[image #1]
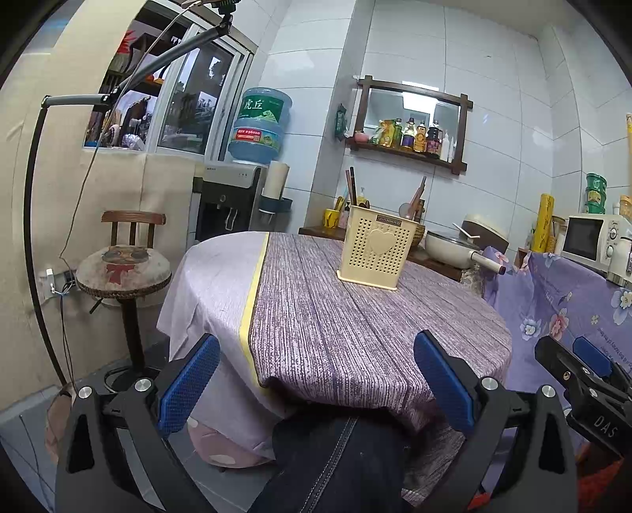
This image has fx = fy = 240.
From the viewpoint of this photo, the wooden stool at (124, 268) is 51.3 cm away.
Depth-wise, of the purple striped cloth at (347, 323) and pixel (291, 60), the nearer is the purple striped cloth at (347, 323).
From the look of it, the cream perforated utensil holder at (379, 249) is 47.6 cm from the camera.
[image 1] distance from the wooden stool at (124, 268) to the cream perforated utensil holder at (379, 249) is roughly 65.6 cm
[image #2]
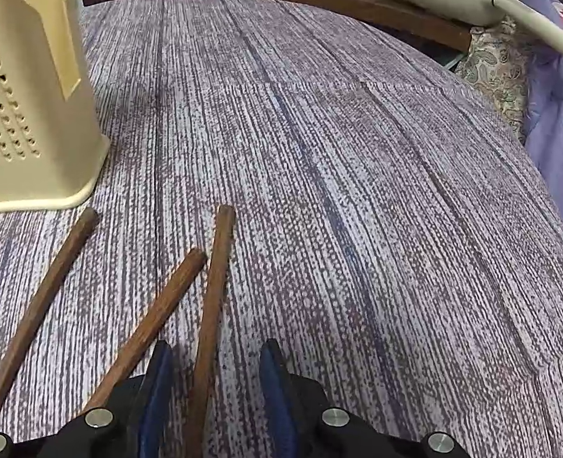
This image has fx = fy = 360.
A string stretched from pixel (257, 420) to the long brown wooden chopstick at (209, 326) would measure 4.0 cm.
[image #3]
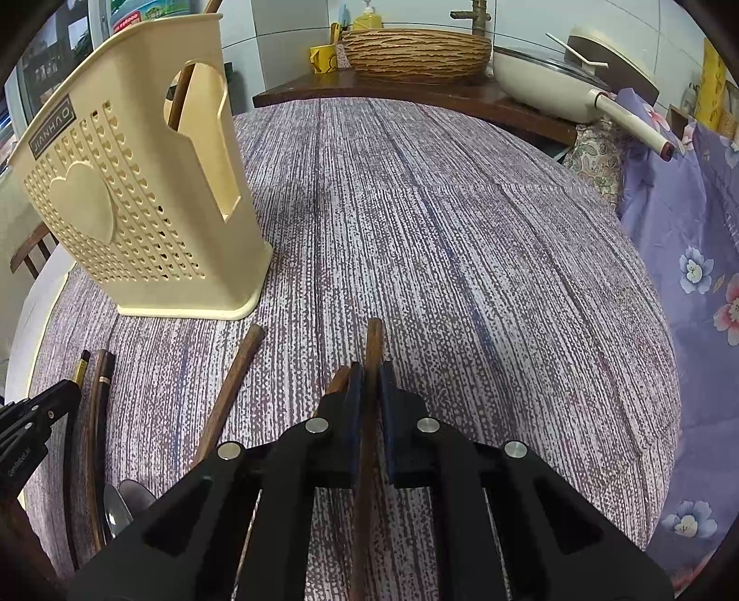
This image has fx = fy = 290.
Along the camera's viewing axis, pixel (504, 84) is 42.3 cm out.
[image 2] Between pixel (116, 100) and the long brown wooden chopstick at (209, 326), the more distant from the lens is pixel (116, 100).
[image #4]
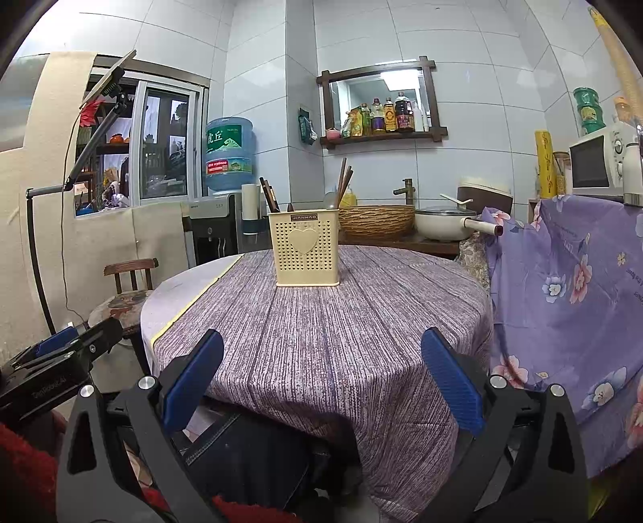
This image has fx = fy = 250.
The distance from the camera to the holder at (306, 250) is 49.0 cm.
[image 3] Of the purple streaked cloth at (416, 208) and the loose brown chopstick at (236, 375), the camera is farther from the purple streaked cloth.
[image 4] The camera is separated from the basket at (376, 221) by 102.9 cm.
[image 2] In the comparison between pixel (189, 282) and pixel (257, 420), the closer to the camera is pixel (257, 420).
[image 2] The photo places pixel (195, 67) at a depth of 26.9 cm.
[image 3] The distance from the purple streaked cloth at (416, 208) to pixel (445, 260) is 5.6 cm.
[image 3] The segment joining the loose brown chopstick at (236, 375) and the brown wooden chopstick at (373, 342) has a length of 7.0 cm.
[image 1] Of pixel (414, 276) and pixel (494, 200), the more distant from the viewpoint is pixel (494, 200).
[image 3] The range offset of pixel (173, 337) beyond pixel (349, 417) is 6.3 cm.
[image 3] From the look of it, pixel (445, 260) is 17.1 cm from the camera.
